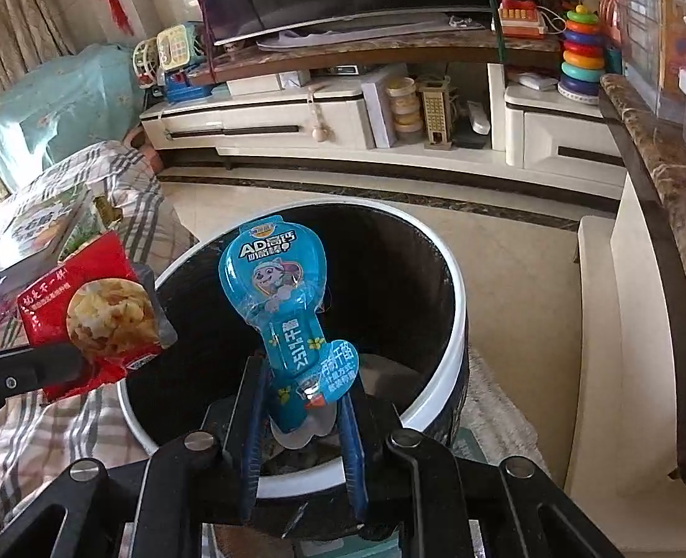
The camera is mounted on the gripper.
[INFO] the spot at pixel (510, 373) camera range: 26 inches
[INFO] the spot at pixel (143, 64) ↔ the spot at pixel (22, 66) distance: 47 inches
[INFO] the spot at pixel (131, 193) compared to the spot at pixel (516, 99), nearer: the spot at pixel (131, 193)
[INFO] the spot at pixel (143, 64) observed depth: 54 inches
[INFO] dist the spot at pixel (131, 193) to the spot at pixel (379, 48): 31 inches
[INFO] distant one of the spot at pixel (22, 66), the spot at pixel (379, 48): the spot at pixel (22, 66)
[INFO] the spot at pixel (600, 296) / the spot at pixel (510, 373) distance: 9 inches
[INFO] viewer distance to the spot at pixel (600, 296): 24 inches
